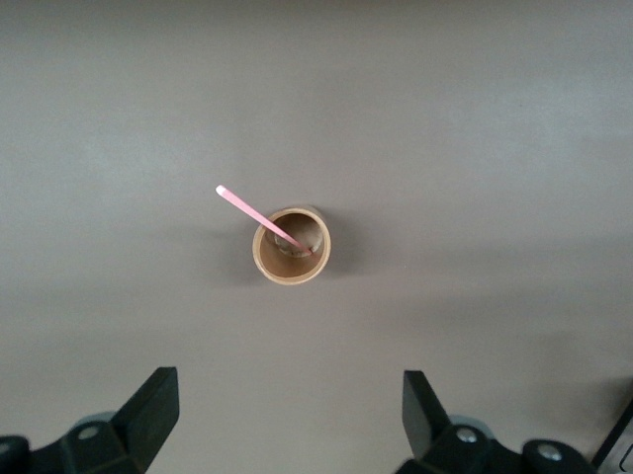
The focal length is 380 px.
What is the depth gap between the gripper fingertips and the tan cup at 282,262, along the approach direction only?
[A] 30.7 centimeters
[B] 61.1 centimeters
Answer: A
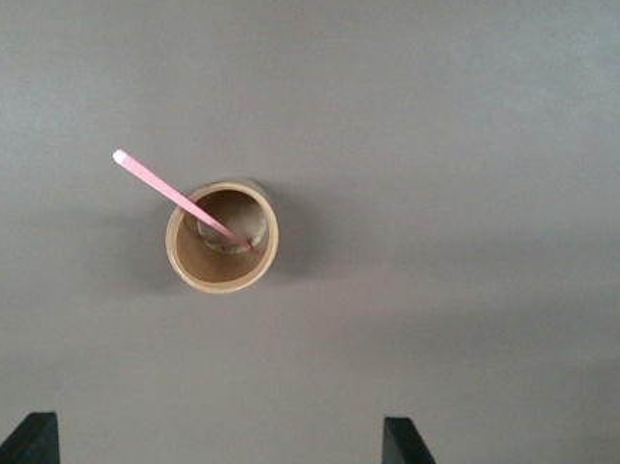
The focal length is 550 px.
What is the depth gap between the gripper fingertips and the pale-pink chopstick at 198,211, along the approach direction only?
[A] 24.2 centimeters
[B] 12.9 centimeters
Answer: A
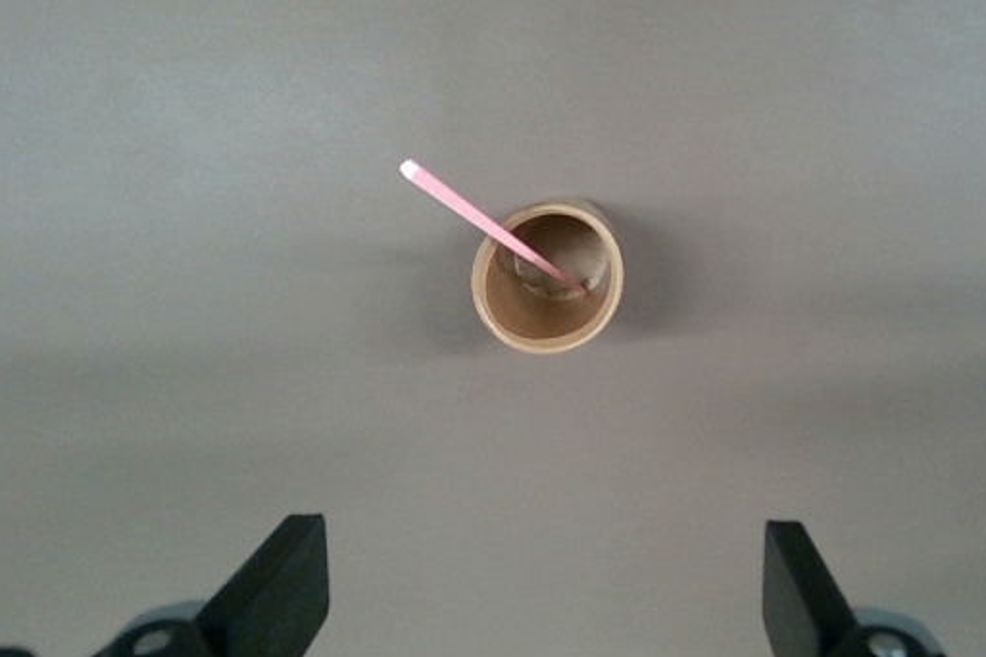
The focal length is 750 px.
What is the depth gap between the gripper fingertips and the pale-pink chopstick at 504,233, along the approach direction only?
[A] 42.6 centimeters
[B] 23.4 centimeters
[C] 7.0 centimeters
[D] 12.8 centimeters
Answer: B
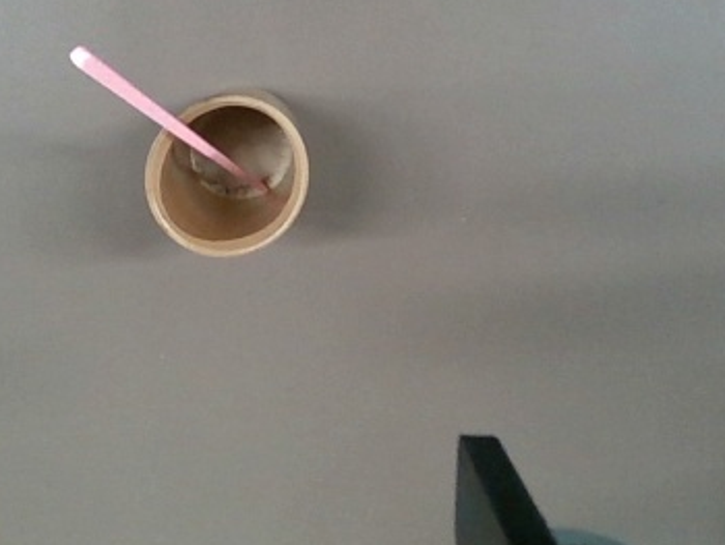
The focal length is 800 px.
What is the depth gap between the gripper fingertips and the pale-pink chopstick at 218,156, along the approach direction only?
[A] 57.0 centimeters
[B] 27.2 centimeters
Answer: B
